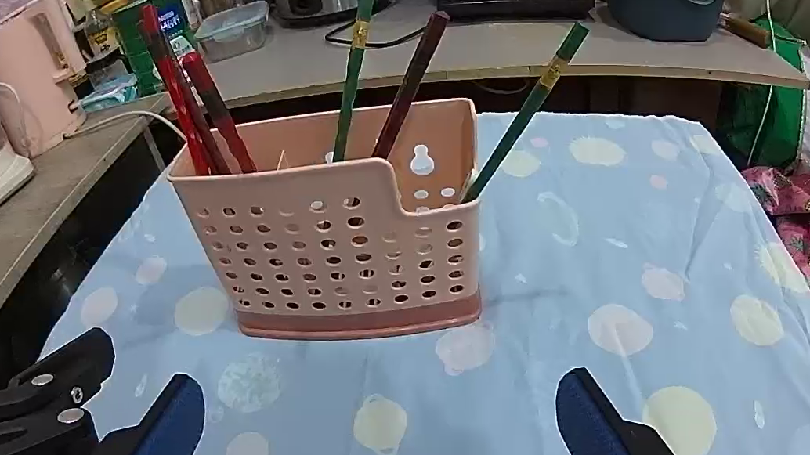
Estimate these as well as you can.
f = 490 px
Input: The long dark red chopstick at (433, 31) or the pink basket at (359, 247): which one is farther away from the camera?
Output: The pink basket
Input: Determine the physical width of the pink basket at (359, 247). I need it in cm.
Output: ~17.6 cm
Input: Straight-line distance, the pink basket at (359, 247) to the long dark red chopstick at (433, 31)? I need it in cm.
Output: ~13.6 cm
